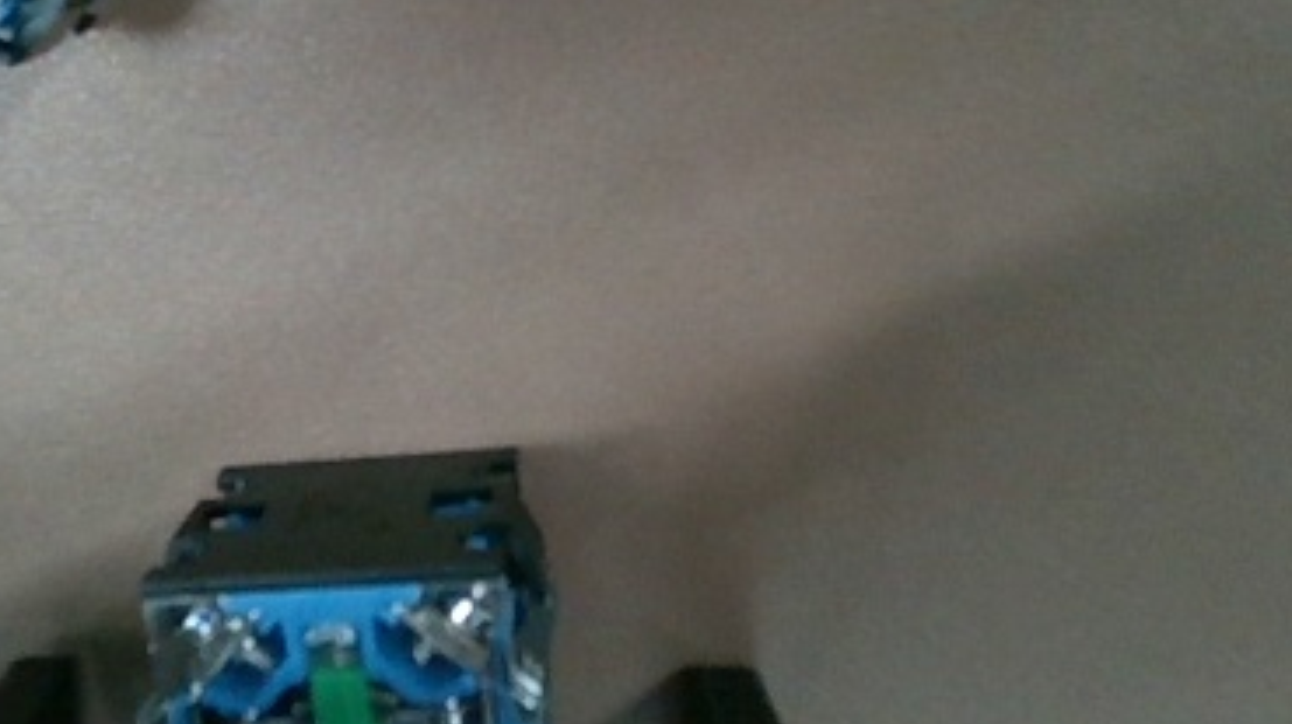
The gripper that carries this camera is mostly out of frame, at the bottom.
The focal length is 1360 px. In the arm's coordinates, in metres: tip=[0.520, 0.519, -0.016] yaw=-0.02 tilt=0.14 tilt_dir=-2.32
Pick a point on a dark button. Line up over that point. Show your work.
Dark button: pixel (351, 690)
Where the gripper would land: (392, 718)
Offset right in the picture ≈ 0.003 m
Offset up in the picture ≈ 0.029 m
Picture right, in the arm's axes = (cos(yaw), sin(yaw)) = (cos(-0.02), sin(-0.02)) = (1.000, -0.020)
Picture up, in the arm's axes = (-sin(yaw), cos(yaw)) = (0.020, 1.000)
Move = offset right × picture right + offset up × picture up = 0.003 × (1.000, -0.020) + 0.029 × (0.020, 1.000) = (0.004, 0.029) m
Target = tip + move = (0.520, 0.519) + (0.004, 0.029) = (0.524, 0.548) m
Length of the move = √(0.004² + 0.029²) = 0.029 m
Lined up already (within 0.02 m)? 0.029 ≥ 0.02, so no
